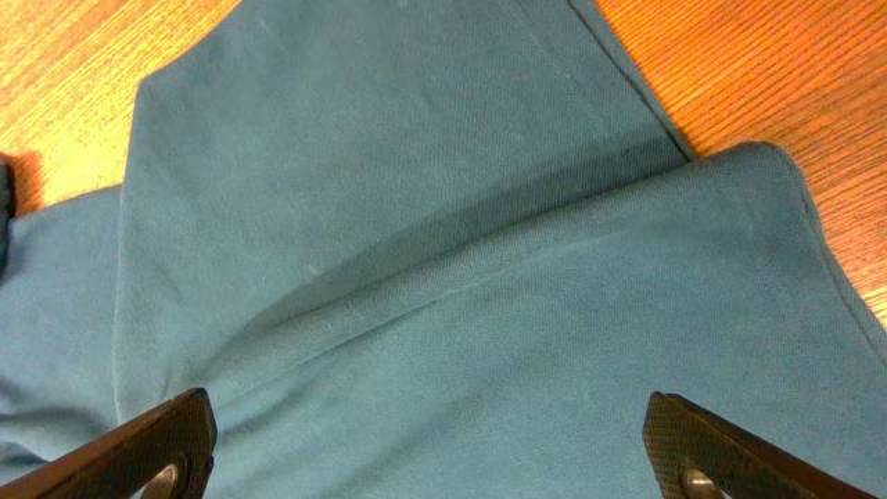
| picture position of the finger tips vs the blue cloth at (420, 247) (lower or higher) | lower |
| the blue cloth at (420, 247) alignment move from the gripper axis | left: 0.4 inches, down: 1.1 inches |
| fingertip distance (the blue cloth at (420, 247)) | 5.8 inches |
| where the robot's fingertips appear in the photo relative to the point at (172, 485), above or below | above |
